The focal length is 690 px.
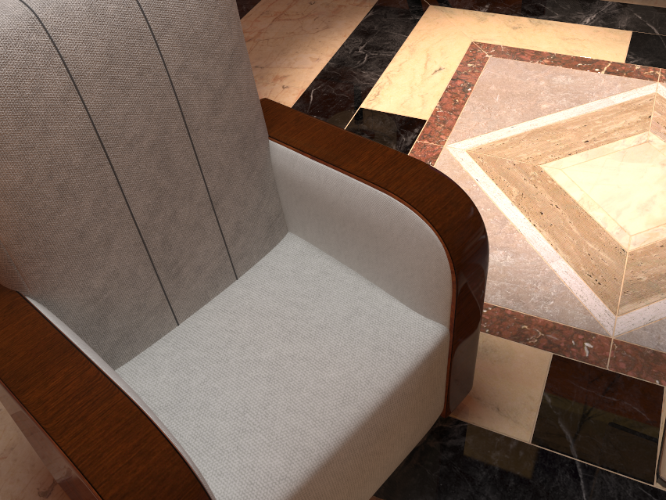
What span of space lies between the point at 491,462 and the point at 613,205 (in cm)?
89

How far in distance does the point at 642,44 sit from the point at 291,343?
2.04 m

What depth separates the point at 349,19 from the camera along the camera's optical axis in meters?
2.84

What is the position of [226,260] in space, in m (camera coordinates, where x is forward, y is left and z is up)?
(1.31, 0.20, -0.02)

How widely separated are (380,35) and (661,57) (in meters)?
1.04

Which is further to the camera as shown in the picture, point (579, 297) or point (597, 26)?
point (597, 26)

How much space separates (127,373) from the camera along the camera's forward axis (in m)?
1.22

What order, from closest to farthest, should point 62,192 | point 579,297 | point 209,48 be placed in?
point 62,192 → point 209,48 → point 579,297

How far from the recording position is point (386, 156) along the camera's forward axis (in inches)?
48.7

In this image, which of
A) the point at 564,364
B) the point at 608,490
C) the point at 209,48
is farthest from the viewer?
the point at 564,364

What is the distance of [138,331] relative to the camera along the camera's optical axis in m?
1.22

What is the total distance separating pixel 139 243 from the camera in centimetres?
115

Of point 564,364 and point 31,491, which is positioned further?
point 564,364

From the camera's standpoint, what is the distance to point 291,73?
2566 millimetres

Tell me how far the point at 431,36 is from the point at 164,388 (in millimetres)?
1979

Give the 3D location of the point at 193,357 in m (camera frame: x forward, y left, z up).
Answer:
(1.21, 0.24, -0.19)

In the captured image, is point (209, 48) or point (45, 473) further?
point (45, 473)

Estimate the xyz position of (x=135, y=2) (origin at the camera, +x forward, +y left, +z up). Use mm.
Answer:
(1007, 295, 369)

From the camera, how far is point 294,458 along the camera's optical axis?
43.1 inches

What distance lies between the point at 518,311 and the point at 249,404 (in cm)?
84

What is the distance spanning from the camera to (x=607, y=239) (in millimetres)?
1881

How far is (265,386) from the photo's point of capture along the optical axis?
1.16 m

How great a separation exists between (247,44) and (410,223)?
1831mm
